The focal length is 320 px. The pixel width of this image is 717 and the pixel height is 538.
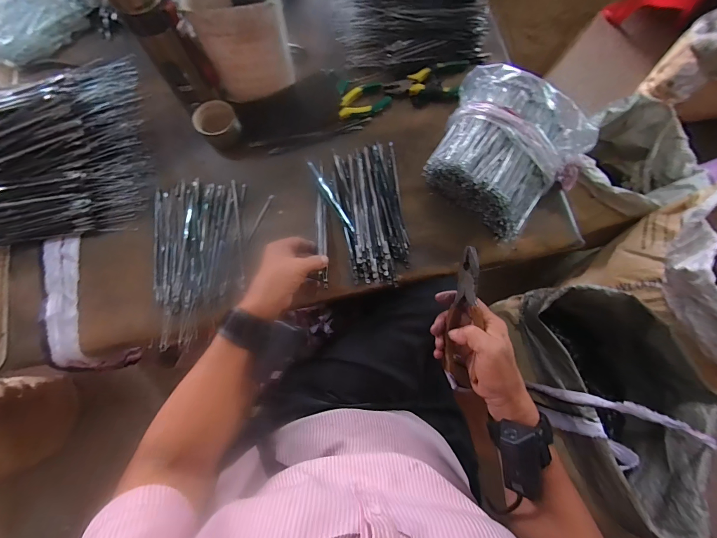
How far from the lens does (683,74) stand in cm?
118.0

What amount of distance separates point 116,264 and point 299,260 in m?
0.313

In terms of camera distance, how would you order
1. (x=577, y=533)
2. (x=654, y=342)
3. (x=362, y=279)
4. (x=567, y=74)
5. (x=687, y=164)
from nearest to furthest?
(x=577, y=533) → (x=362, y=279) → (x=654, y=342) → (x=687, y=164) → (x=567, y=74)

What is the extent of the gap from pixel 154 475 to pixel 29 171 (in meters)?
0.509

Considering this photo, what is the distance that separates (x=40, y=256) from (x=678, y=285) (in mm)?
1072

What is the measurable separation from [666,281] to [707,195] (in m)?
0.171

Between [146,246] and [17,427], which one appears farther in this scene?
[17,427]

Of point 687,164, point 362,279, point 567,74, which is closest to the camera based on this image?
point 362,279

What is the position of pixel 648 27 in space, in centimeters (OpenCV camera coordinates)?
(123.9, -103.4, 134.8)

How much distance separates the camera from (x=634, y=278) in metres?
0.663

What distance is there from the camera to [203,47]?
44.0 cm

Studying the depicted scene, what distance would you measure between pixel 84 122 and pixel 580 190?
1024mm

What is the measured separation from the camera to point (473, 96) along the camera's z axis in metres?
0.497

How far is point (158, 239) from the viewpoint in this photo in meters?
0.489

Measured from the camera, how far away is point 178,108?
555 mm

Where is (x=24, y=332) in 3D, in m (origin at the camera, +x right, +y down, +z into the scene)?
(-0.513, 0.097, 0.484)

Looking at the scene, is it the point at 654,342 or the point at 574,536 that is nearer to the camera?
the point at 574,536

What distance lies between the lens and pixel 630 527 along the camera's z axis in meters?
0.490

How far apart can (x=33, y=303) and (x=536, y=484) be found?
723 mm

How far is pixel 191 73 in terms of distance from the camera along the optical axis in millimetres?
457

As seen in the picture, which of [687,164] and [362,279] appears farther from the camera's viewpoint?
[687,164]

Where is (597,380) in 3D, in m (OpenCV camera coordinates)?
(0.586, 0.274, 0.775)

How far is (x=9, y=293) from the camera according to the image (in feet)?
1.596
